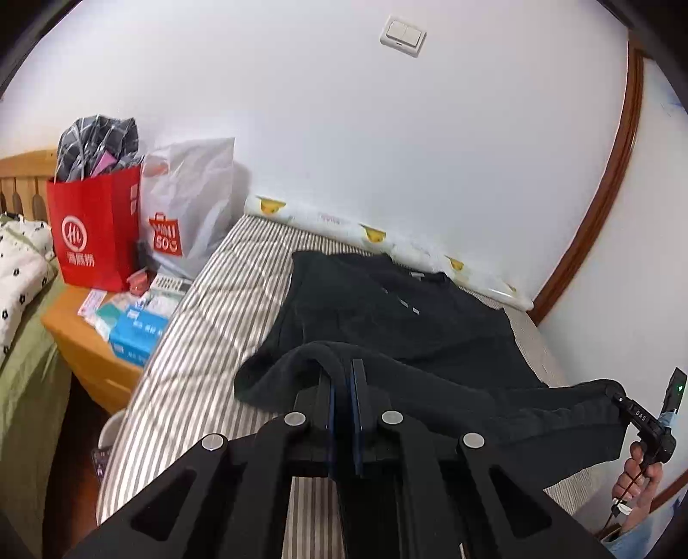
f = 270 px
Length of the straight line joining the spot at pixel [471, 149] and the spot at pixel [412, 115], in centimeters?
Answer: Around 16.9 centimeters, point to point.
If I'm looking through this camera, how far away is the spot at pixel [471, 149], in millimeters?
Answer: Roughly 518 millimeters from the viewpoint.
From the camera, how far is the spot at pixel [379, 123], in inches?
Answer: 19.3 inches, roughly.
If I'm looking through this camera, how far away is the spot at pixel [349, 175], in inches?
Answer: 22.0 inches from the camera.
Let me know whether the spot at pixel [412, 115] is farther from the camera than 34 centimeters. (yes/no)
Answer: yes
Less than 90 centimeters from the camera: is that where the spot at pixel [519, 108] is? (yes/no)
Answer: yes
